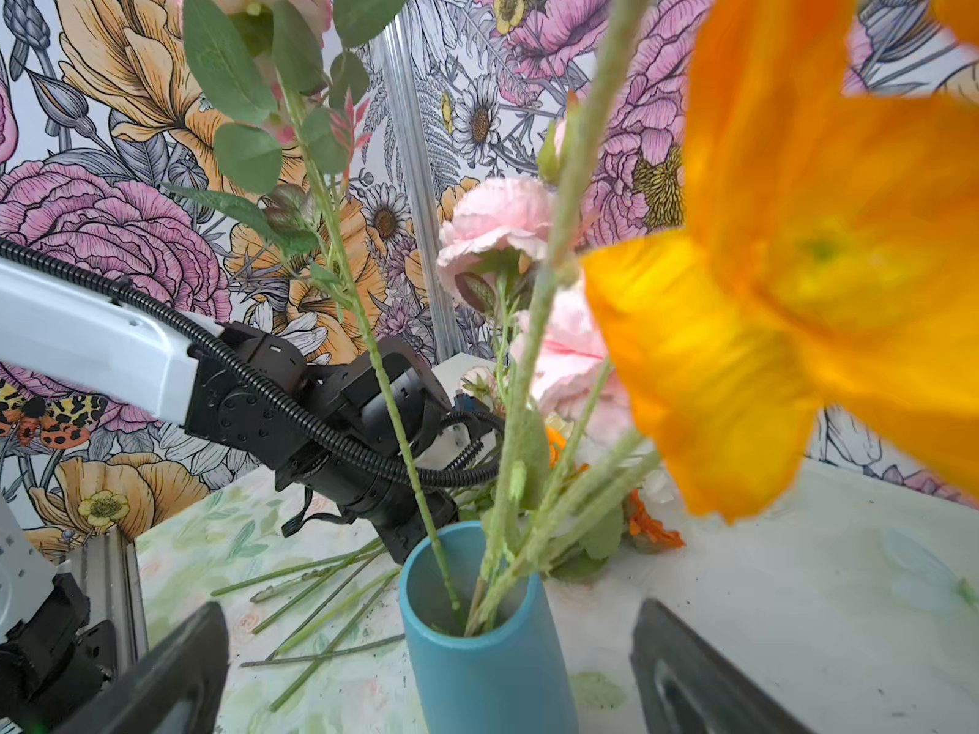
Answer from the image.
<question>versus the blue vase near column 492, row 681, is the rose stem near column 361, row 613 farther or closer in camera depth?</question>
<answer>farther</answer>
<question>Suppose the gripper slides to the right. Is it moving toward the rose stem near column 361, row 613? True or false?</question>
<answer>False.</answer>
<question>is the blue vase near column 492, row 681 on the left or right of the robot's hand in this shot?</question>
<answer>right</answer>
